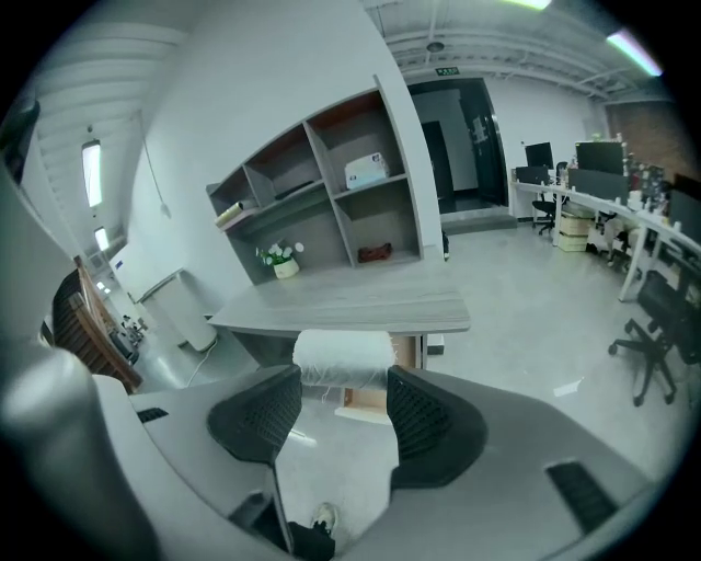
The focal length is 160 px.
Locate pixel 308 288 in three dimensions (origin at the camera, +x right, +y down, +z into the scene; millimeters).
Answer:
(-147, 19, 590)

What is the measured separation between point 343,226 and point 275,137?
0.391m

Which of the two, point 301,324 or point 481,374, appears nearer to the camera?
point 301,324

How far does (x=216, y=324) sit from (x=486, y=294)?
1737mm

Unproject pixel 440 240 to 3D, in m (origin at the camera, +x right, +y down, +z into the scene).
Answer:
(0.350, -0.163, 0.568)

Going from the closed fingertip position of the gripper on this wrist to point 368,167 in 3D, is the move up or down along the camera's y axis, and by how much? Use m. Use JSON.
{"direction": "up", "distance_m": 0.407}

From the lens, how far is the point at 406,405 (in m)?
0.080

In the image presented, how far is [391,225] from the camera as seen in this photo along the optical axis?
0.594m

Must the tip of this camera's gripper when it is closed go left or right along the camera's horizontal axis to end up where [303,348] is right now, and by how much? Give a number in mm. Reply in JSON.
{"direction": "left", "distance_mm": 24}

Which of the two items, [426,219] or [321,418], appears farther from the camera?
[321,418]

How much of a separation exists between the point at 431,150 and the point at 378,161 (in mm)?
3161

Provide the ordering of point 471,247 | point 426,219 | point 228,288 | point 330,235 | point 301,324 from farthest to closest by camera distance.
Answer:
1. point 471,247
2. point 228,288
3. point 330,235
4. point 426,219
5. point 301,324

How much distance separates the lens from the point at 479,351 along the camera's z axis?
76.4cm

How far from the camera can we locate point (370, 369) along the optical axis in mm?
102

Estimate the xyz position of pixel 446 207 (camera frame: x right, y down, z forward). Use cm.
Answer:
(176.7, -137.5, 258.0)

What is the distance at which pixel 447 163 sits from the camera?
239.1cm

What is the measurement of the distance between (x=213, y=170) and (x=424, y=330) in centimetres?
115.8

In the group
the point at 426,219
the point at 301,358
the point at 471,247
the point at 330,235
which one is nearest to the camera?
the point at 301,358

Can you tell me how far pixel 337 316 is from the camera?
0.400m

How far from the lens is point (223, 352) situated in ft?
4.148

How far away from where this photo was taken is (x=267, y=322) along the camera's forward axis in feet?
1.552

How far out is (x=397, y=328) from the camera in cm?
30.9

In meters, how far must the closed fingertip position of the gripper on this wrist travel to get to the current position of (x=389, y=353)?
0.035

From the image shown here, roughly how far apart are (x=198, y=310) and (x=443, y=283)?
1816mm

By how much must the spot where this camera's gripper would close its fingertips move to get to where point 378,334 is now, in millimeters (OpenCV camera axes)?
(28, -17, 6)

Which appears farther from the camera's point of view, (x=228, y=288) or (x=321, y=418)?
(x=228, y=288)

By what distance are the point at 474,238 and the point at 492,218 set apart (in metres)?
0.793
